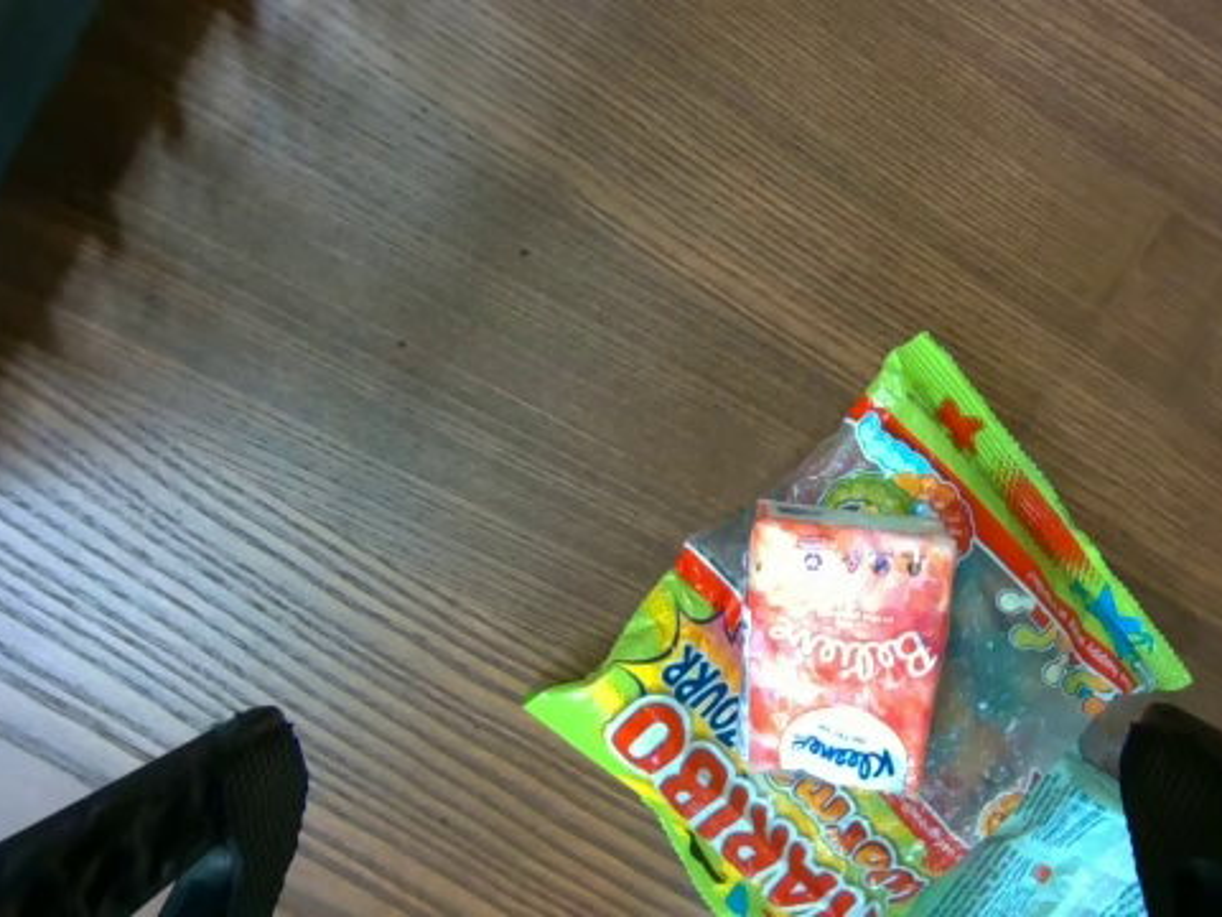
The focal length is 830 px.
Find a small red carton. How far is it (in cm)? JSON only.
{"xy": [849, 640], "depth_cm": 21.4}
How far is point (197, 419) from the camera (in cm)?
24.7
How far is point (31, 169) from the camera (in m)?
0.233
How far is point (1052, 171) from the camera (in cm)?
25.4
